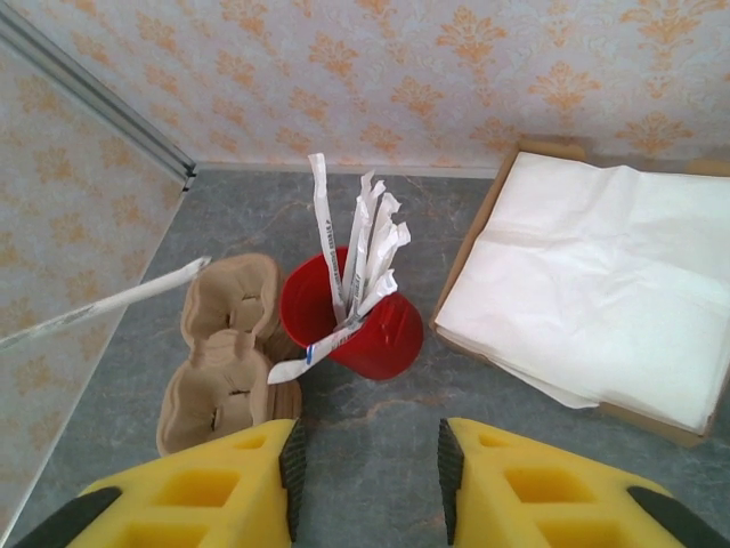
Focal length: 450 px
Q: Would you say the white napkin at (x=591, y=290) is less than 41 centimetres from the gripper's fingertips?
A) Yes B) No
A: A) Yes
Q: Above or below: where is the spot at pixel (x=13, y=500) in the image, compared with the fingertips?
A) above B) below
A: B) below
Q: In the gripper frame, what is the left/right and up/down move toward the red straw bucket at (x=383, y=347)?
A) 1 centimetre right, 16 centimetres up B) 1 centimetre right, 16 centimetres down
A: B) 1 centimetre right, 16 centimetres down
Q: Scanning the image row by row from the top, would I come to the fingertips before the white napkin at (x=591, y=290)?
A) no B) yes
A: A) no
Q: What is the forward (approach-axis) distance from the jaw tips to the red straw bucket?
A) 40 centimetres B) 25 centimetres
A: B) 25 centimetres
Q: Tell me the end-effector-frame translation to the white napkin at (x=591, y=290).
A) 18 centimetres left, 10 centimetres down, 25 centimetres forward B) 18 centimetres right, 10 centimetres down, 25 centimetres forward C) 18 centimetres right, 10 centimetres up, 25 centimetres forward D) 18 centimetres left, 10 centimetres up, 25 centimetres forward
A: B) 18 centimetres right, 10 centimetres down, 25 centimetres forward
